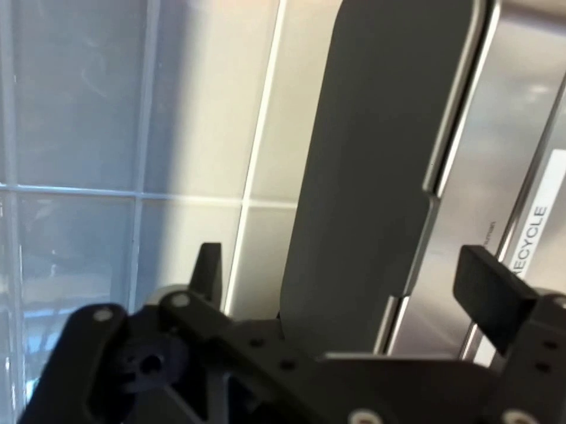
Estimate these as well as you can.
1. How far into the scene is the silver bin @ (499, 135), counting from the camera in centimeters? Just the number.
18.3
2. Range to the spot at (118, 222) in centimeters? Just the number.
39.4
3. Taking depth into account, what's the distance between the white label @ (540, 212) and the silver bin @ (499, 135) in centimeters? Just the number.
4.9
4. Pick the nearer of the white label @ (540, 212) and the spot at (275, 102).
white label @ (540, 212)
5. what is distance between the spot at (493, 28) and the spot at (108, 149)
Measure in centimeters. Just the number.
30.3
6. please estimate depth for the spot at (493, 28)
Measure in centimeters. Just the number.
16.4
